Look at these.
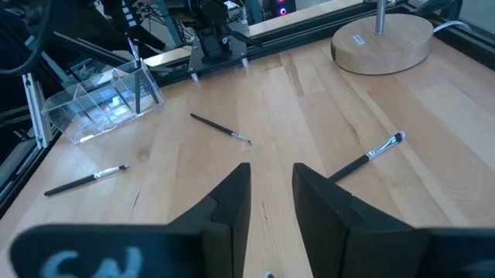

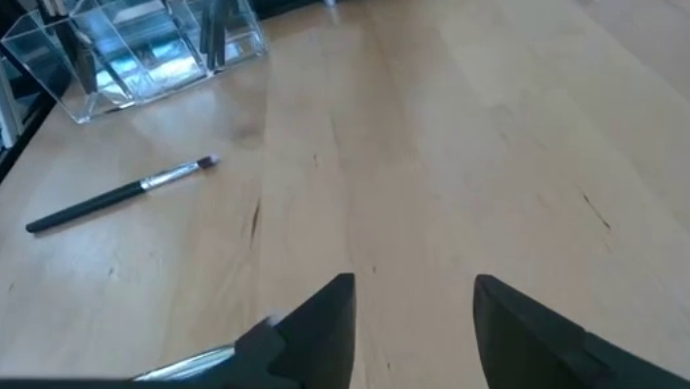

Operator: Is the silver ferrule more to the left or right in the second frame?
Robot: Left.
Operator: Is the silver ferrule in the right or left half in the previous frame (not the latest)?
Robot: Right.
